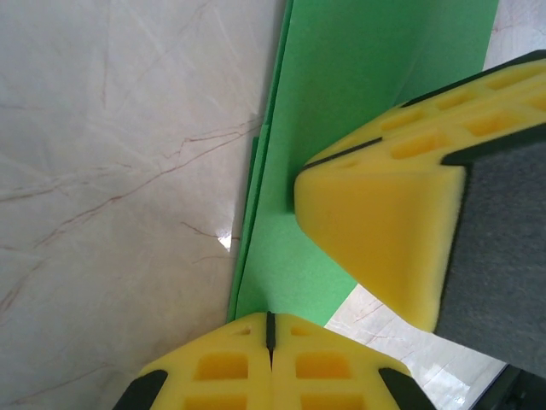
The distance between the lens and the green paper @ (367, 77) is 3.5 in.
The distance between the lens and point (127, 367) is 2.8 in.
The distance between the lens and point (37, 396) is 2.4 in.
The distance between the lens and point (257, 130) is 3.0 in.
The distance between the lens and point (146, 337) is 2.8 in.
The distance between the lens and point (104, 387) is 2.7 in.
